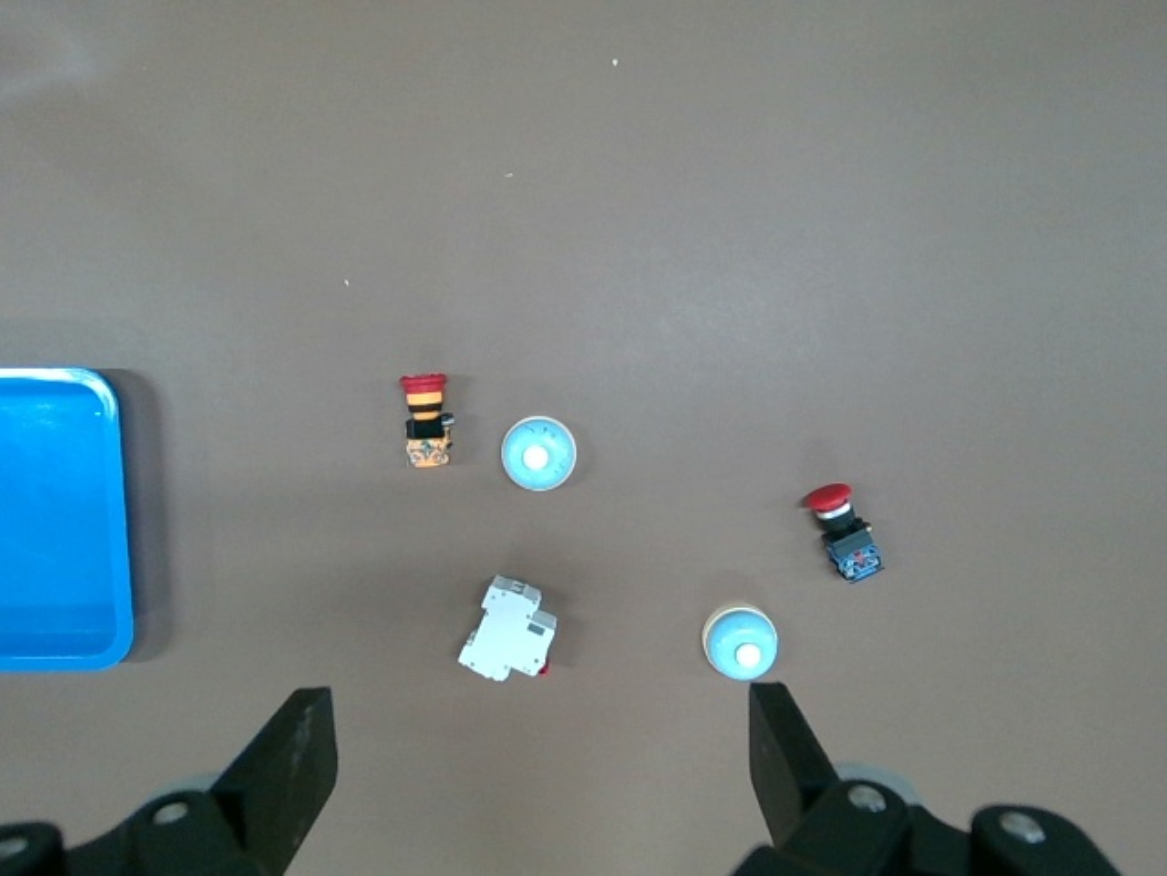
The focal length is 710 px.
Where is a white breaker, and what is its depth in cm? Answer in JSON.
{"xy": [506, 630], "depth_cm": 59.3}
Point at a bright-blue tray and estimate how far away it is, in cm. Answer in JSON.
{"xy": [110, 531], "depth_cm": 59.9}
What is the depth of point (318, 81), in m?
0.592
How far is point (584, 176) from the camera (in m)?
0.593
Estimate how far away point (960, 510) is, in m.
0.609
